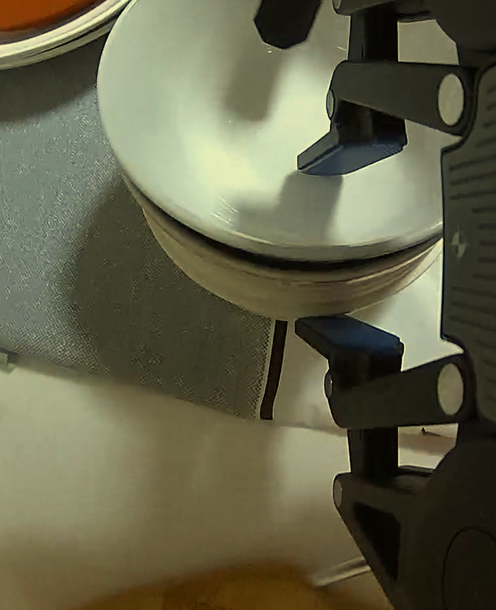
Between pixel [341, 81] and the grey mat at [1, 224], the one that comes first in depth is pixel [341, 81].
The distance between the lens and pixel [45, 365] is 20.4 cm.
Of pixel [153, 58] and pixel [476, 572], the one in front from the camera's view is pixel [476, 572].
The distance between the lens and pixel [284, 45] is 14.5 cm.
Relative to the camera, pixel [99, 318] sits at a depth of 20.2 cm.
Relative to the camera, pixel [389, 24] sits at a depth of 8.6 cm.
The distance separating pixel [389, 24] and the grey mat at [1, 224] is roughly 20.0 cm.
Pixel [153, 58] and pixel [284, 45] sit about 4.3 cm from each other.
